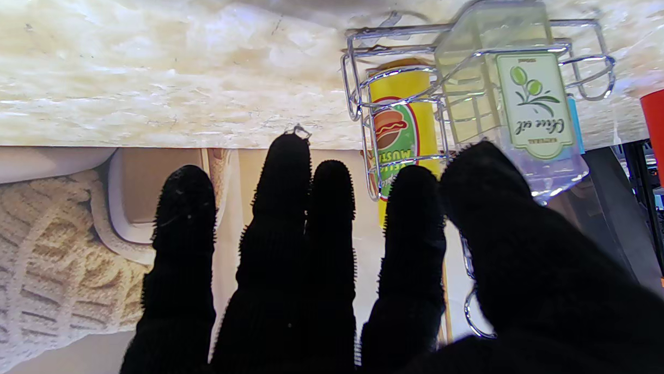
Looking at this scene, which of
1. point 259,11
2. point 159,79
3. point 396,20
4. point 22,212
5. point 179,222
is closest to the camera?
point 179,222

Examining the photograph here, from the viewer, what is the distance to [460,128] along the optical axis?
178 millimetres

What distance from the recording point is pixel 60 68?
0.170 metres

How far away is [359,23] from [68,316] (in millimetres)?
351

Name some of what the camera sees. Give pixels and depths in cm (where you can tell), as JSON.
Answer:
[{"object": "yellow mustard bottle", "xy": [403, 126], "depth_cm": 20.8}, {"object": "clear olive oil bottle", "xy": [510, 91]}]

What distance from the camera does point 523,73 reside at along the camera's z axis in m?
0.154

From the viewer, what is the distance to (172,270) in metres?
0.093

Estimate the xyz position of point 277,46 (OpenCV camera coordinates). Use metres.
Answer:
(-0.033, -0.086, 0.179)

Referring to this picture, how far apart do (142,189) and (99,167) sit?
5.2 cm

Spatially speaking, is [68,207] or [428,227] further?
[68,207]

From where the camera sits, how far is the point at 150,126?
0.281 metres

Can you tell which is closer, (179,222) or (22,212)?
(179,222)

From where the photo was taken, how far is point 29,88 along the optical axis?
18.7 cm

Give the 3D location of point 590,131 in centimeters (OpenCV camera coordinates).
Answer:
(50.6, -10.9, 59.1)

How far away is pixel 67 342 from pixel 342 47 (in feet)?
1.142

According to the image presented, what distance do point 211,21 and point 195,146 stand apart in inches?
9.61

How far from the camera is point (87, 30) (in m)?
0.143

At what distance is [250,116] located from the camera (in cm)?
29.1
